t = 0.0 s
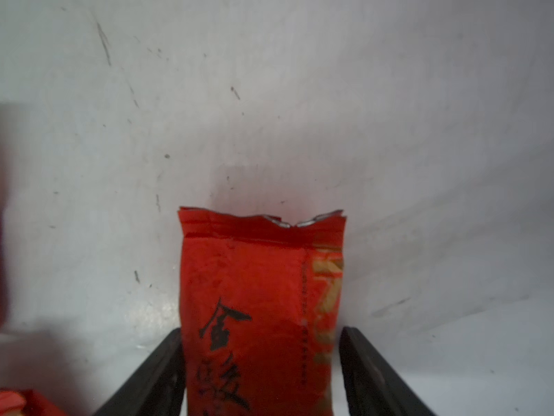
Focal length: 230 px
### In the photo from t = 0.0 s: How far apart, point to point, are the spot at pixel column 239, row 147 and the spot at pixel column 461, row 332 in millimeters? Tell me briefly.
Close to 115 millimetres.

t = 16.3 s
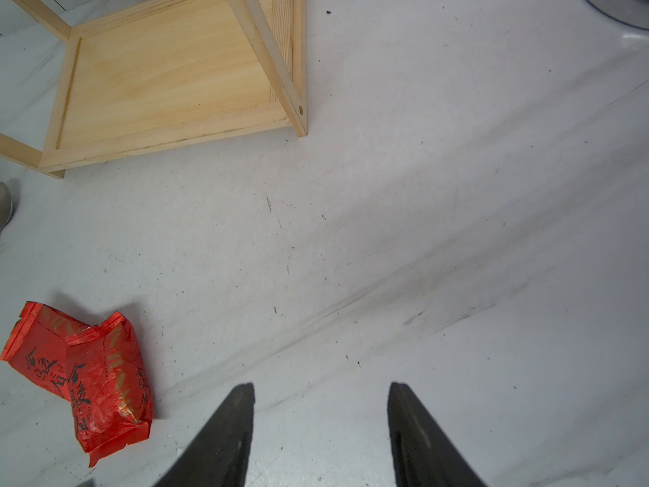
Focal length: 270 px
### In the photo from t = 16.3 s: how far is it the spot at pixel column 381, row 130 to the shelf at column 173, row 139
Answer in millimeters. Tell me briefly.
Roughly 194 millimetres in a straight line.

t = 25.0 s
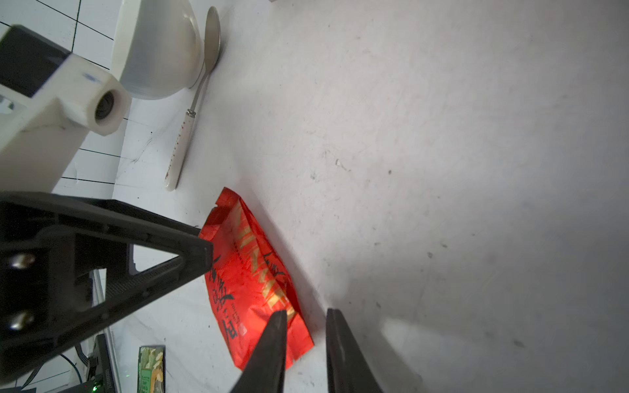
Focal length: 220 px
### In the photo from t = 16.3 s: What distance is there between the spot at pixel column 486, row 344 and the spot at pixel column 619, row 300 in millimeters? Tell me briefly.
About 83 millimetres apart.

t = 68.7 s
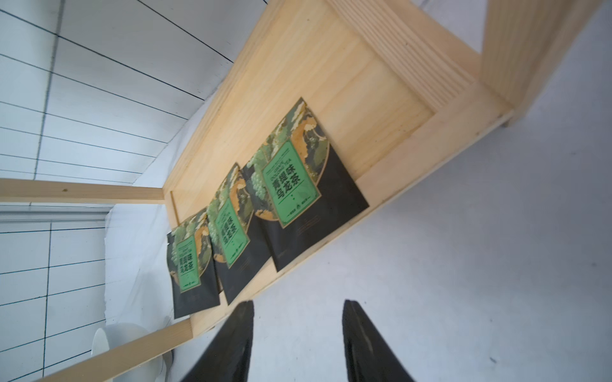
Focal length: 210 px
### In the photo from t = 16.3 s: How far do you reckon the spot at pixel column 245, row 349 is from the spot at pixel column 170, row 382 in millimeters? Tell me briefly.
About 73 millimetres, straight-line.

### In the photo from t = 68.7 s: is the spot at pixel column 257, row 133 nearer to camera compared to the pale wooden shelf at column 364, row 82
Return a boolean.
false

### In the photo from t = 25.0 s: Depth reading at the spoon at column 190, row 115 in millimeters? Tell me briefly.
Approximately 235 millimetres.

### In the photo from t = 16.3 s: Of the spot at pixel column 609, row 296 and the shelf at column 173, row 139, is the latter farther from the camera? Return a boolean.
true

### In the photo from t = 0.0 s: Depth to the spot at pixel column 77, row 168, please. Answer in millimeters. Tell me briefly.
About 89 millimetres from the camera.

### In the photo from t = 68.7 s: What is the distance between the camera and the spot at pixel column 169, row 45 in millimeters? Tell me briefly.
Roughly 238 millimetres from the viewpoint.

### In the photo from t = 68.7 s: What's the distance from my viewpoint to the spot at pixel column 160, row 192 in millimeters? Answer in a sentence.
The camera is 283 millimetres from the spot at pixel column 160, row 192.

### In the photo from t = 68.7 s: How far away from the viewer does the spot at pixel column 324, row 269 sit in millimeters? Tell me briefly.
Somewhere near 160 millimetres.

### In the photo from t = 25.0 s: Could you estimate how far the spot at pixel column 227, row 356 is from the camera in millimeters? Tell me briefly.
Around 153 millimetres.

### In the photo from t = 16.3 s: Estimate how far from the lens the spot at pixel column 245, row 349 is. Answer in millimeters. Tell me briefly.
Depth: 219 millimetres.

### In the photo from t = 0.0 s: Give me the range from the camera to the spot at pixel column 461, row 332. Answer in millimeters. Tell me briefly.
Around 100 millimetres.

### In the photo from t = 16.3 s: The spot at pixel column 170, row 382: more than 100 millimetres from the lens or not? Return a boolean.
true

